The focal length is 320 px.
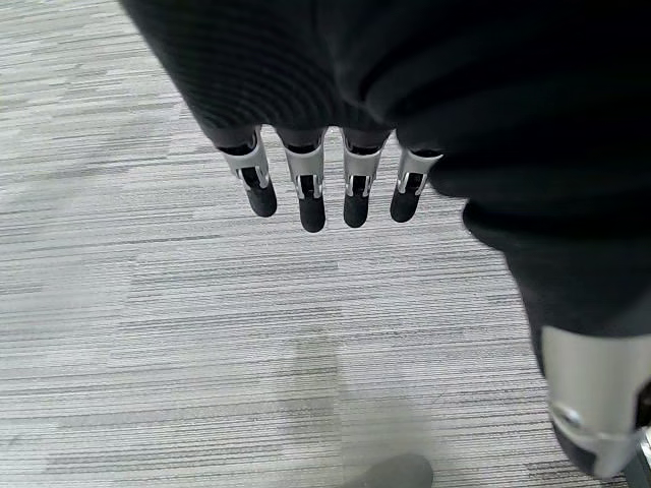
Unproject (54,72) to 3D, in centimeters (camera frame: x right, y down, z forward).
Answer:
(-89.6, -61.2, 101.6)

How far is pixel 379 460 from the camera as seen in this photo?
0.459 metres

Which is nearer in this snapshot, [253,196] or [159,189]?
[253,196]

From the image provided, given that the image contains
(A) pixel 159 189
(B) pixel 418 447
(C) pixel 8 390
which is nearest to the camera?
(B) pixel 418 447

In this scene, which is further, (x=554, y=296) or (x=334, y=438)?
(x=334, y=438)

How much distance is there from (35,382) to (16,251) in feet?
1.037

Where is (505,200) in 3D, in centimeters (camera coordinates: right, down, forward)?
(3.5, -1.3, 6.5)

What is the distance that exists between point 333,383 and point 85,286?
52.1 centimetres

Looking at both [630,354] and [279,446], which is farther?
[279,446]

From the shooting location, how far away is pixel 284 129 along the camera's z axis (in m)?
0.090

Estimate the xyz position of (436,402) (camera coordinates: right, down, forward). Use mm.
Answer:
(161, 216, 493)

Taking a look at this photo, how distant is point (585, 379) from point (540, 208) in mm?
42

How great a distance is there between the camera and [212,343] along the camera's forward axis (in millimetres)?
558

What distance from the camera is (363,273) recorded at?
1.983ft

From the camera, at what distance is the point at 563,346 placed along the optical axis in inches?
2.87

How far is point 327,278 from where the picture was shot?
60.4cm

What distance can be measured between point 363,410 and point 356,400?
0.058ft

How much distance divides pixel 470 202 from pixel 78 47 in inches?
60.49

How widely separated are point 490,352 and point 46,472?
0.711 meters

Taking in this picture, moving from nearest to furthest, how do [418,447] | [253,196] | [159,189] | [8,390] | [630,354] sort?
1. [630,354]
2. [253,196]
3. [418,447]
4. [8,390]
5. [159,189]

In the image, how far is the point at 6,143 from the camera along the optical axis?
0.859m

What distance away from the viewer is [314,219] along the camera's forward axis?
0.177 metres

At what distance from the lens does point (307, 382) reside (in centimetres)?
51.6
